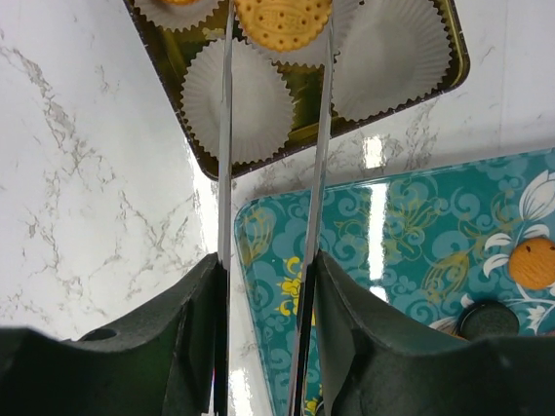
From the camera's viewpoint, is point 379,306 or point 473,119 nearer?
point 379,306

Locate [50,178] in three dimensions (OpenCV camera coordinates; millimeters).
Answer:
(-175, -22, 289)

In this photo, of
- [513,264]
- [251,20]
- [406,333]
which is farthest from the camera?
[513,264]

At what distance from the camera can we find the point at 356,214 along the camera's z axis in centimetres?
29.5

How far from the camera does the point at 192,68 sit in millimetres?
238

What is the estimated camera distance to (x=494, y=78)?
0.896ft

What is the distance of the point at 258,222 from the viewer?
297 millimetres

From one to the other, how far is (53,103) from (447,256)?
0.321 m

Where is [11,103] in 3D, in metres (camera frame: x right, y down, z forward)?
(-0.194, -0.076, 0.273)

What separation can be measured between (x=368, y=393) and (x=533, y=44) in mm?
298

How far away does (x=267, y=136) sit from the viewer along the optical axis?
0.247 m

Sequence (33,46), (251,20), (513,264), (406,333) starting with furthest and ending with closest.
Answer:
1. (513,264)
2. (33,46)
3. (251,20)
4. (406,333)

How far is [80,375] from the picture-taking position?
0.042 meters

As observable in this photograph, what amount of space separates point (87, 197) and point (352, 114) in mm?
208

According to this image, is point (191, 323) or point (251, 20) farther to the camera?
point (251, 20)

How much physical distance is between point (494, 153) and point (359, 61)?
4.95 inches

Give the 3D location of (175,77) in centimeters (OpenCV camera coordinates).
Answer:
(-6.4, -8.2, 23.8)

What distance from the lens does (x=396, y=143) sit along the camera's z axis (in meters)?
0.285

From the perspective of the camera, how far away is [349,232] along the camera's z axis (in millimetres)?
299

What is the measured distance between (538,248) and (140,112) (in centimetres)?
31.9

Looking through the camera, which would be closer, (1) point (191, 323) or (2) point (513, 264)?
(1) point (191, 323)

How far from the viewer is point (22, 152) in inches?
11.13

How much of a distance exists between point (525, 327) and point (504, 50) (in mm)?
226
